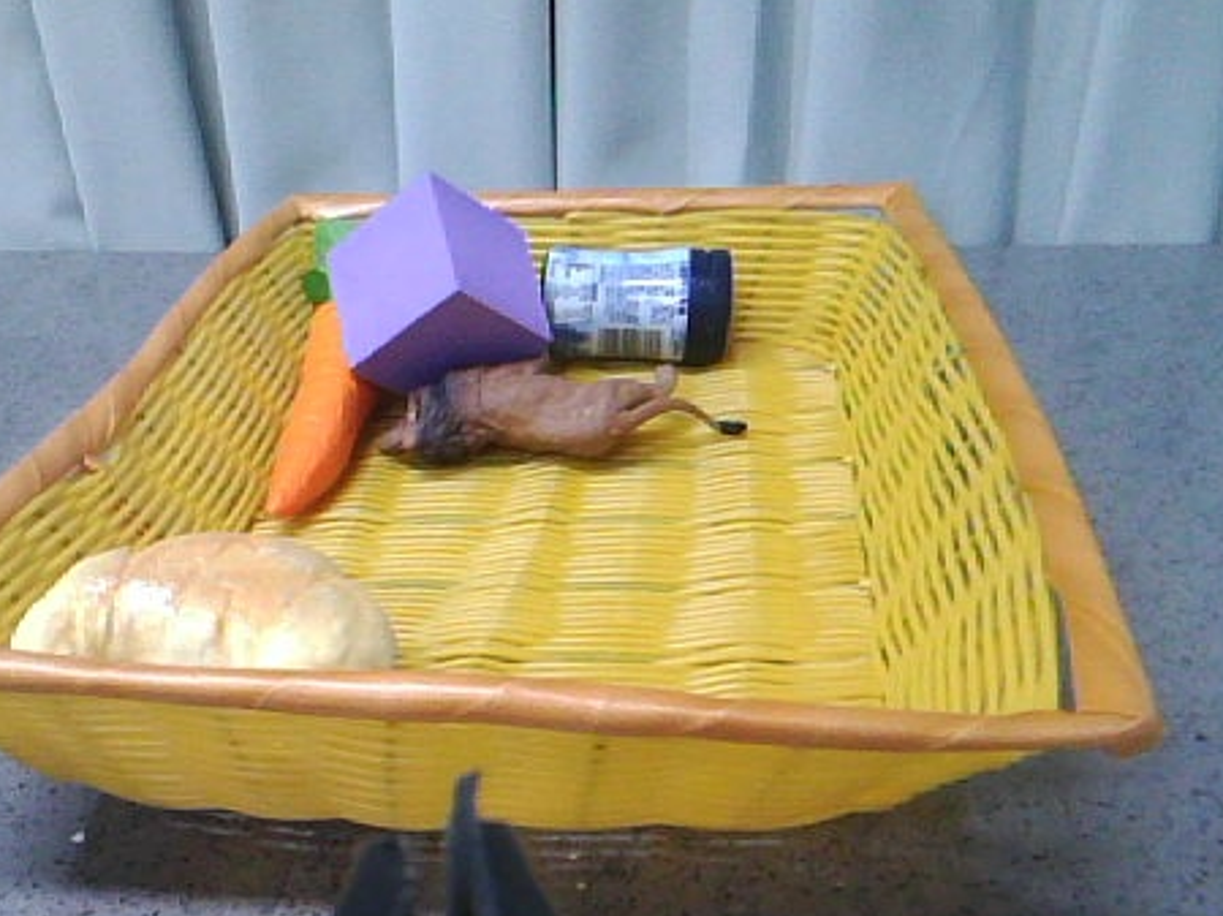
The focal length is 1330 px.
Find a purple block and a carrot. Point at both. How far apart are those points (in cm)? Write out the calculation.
Purple block: at (438, 294), depth ~ 48.9 cm
Carrot: at (330, 409), depth ~ 50.5 cm
Gap in the image plane ~ 5.7 cm
Depth gap = 50.5 - 48.9 = 1.6 cm
Distance = sqrt(gap in the image plane**2 + depth gap**2) = sqrt(5.7**2 + 1.6**2) = 5.9 cm
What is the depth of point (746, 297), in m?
0.588
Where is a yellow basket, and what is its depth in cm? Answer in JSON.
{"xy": [832, 612], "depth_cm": 41.1}
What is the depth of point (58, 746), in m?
0.321
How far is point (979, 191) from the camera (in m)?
0.697
